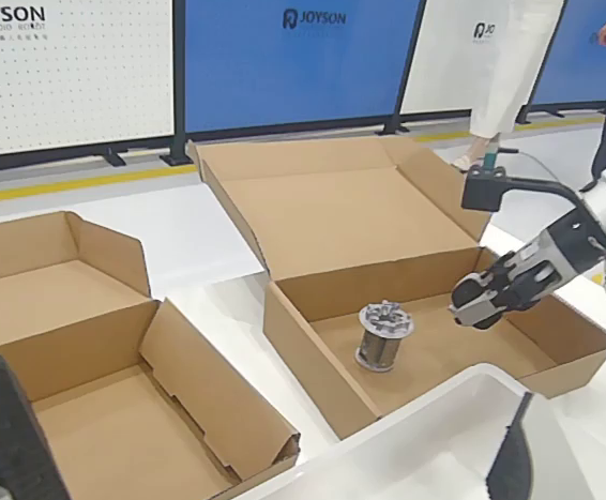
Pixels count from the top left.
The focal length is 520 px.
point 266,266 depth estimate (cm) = 56.0
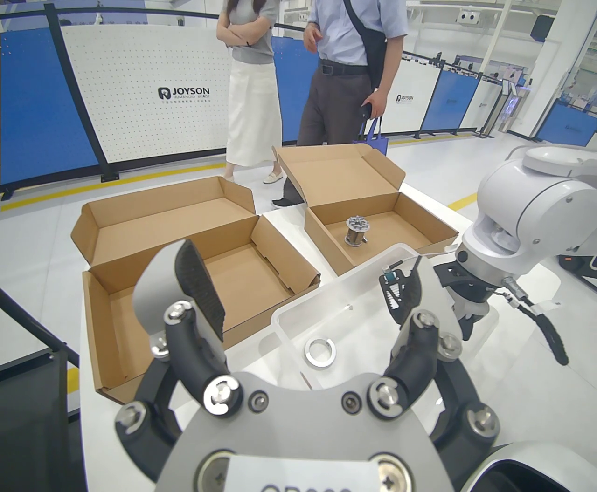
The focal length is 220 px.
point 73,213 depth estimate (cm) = 143.1
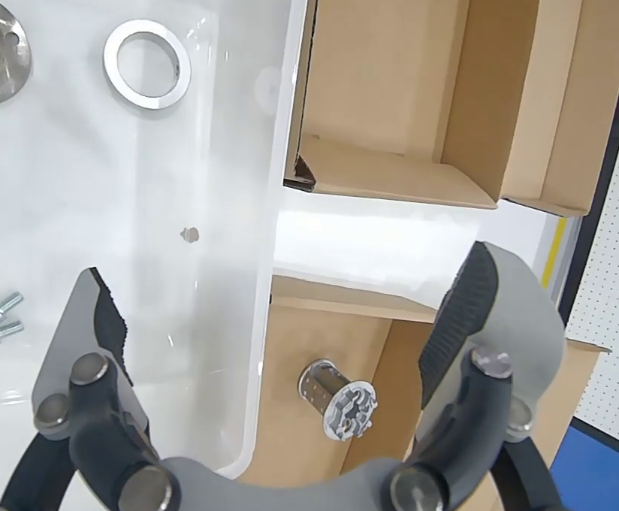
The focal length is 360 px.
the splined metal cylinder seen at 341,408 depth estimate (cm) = 30.6
